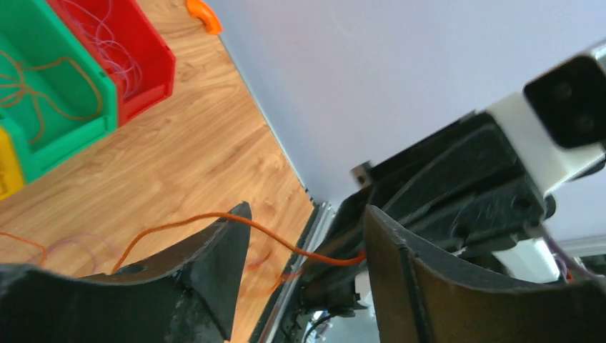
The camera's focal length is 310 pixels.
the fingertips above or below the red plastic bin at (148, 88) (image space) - below
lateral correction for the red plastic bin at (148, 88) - left: 23.7cm
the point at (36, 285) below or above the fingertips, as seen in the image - below
